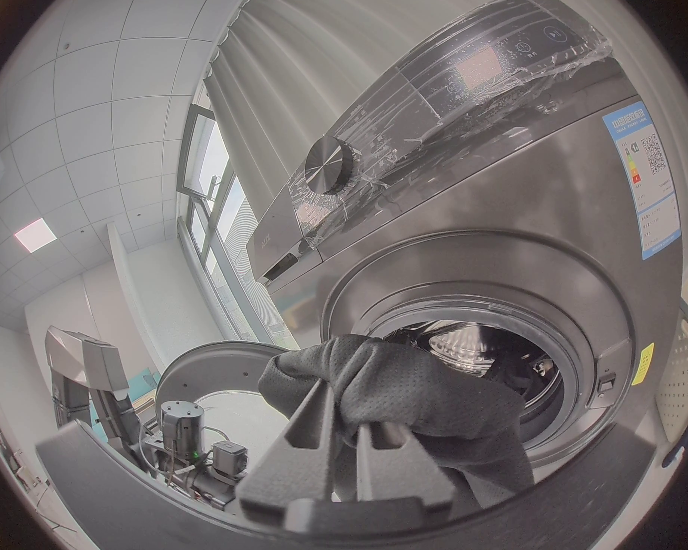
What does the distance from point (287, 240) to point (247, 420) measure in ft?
1.028

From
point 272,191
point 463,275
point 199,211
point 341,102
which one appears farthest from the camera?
point 199,211

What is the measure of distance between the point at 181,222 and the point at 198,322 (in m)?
1.950

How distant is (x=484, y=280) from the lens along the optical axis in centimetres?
15.2

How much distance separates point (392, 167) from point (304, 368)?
0.160 meters

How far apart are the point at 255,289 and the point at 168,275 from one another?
223.1 centimetres

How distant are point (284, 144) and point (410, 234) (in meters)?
0.990

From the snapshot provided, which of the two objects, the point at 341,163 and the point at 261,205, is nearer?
the point at 341,163

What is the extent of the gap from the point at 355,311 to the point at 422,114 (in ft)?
0.773

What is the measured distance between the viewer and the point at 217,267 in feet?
9.141

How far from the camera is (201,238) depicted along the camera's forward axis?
288.1 centimetres

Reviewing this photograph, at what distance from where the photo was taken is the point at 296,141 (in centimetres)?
79.5

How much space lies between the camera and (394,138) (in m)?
0.137

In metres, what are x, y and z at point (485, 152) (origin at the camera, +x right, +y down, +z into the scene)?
(0.103, -0.089, 0.106)

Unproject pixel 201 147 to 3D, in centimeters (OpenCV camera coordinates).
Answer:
(-179.4, -161.1, 180.1)

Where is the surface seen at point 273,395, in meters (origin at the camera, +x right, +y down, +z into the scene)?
(-0.038, 0.066, 0.092)

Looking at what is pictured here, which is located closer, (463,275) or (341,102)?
(463,275)

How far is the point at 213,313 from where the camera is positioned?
3161 mm

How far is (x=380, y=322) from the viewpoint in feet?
0.785

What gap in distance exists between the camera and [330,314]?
0.297 meters

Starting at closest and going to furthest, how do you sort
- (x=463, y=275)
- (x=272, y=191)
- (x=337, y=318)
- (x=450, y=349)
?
(x=463, y=275), (x=337, y=318), (x=450, y=349), (x=272, y=191)

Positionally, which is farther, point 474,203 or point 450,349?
point 450,349

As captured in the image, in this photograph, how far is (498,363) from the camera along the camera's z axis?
339 mm
